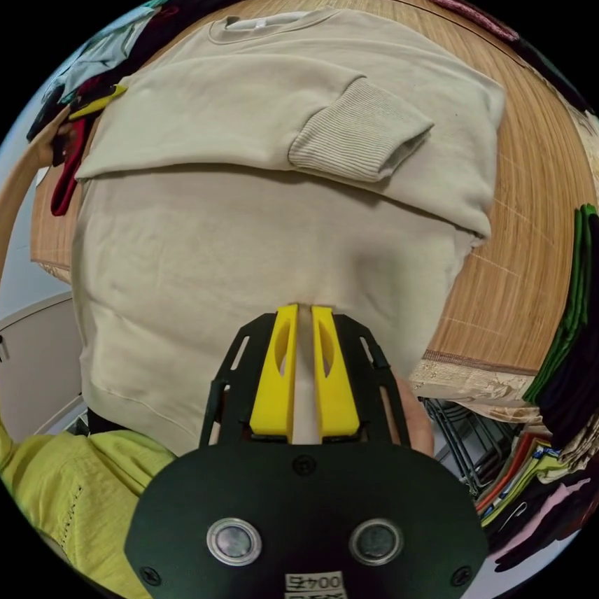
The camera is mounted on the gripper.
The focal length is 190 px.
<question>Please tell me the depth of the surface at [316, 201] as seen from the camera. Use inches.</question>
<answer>~7 in</answer>
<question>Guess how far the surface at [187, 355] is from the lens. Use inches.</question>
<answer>~10 in</answer>
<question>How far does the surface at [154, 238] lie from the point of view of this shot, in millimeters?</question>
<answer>~222 mm</answer>
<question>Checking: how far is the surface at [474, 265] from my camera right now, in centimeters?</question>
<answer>~18 cm</answer>
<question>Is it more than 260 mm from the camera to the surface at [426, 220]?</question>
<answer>no</answer>
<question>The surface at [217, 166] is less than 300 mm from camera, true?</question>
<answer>yes</answer>
